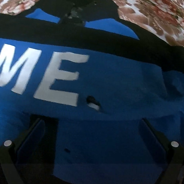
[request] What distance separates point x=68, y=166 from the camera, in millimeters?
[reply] 143 millimeters
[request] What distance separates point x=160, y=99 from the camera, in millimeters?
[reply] 187 millimeters
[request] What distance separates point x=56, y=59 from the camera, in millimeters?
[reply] 206 millimeters
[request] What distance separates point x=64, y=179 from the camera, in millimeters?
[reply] 134 millimeters
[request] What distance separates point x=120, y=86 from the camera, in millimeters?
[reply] 197 millimeters
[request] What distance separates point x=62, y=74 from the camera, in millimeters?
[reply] 196 millimeters
